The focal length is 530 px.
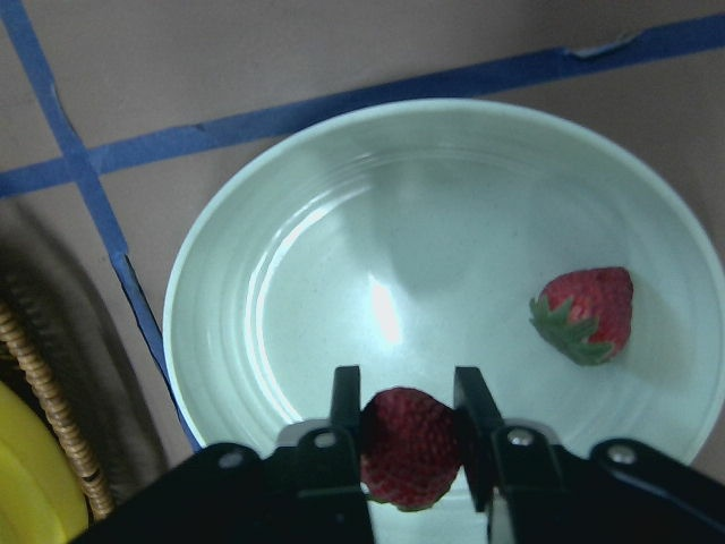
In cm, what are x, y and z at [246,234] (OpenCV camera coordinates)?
(-4.3, -1.2, 18.4)

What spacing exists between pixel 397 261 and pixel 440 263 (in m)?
0.015

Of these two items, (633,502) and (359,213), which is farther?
(359,213)

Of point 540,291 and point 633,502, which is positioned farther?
point 540,291

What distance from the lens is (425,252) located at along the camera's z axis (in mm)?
189

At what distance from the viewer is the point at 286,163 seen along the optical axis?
0.549 ft

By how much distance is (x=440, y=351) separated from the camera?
20.7 centimetres

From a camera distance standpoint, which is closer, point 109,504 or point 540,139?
point 540,139

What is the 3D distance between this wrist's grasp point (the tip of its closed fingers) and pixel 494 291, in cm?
5.7

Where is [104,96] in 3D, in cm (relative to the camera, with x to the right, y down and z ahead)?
(-9.2, -6.0, 18.2)

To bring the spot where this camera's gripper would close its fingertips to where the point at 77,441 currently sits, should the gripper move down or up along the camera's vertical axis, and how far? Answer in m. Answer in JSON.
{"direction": "down", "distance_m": 0.029}

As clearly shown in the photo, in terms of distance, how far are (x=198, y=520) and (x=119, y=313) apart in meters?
0.153

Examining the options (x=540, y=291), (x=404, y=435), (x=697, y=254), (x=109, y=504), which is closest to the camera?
(x=404, y=435)

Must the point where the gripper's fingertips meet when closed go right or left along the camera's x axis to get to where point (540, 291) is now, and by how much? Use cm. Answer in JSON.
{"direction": "right", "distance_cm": 4.7}

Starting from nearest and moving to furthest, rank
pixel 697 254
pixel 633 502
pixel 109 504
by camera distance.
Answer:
pixel 633 502 → pixel 697 254 → pixel 109 504

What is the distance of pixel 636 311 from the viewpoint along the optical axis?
18.7cm

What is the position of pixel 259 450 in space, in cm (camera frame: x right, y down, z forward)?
(-4.8, 7.7, 22.7)

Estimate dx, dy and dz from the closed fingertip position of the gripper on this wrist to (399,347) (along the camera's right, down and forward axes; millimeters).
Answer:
(-1, -8, 49)

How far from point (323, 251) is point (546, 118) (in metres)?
0.087

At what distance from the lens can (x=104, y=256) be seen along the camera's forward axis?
210mm

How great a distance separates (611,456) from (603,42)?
0.398ft

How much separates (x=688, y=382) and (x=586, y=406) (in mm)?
37

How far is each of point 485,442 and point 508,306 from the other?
0.282 ft

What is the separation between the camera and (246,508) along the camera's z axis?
10.0cm

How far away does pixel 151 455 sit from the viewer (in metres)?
0.256

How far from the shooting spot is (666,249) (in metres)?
0.169

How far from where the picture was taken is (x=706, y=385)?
184mm
